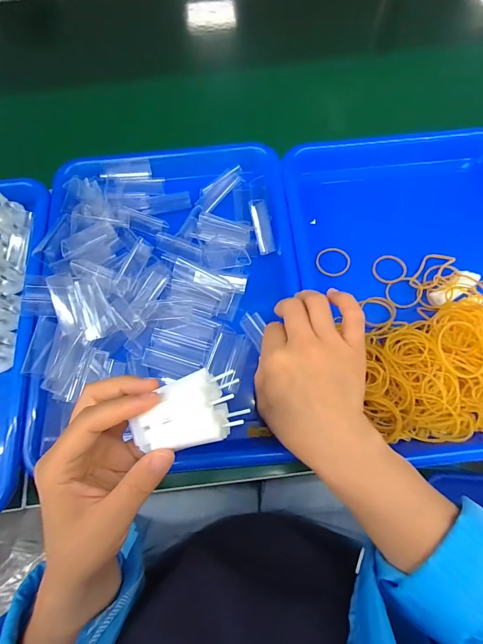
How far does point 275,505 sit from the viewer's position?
0.442 m

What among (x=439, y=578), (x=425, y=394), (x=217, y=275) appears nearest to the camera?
(x=439, y=578)

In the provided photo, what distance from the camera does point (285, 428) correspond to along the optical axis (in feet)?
0.794

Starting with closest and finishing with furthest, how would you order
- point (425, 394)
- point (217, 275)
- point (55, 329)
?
1. point (425, 394)
2. point (55, 329)
3. point (217, 275)

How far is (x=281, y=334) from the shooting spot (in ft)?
0.863

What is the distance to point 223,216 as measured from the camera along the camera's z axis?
37.3 centimetres

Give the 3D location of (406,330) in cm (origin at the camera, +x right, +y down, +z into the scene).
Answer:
(14.6, 0.7, 29.9)

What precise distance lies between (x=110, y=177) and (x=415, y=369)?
35.4cm

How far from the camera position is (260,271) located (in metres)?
0.345

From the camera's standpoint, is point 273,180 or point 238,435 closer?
point 238,435

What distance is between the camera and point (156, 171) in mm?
385

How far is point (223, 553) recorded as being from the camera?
300 mm

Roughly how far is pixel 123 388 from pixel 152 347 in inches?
3.65

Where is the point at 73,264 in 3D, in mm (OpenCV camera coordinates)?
(-156, -53, 314)

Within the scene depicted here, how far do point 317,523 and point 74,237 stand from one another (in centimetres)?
41.5

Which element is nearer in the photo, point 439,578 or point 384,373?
point 439,578

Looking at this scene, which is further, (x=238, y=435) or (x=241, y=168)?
(x=241, y=168)

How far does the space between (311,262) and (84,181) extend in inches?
9.87

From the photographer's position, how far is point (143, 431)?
210 mm

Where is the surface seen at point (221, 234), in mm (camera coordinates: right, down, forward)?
(-21, -92, 357)

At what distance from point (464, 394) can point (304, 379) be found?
0.492ft

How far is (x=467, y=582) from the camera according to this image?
20.1 cm
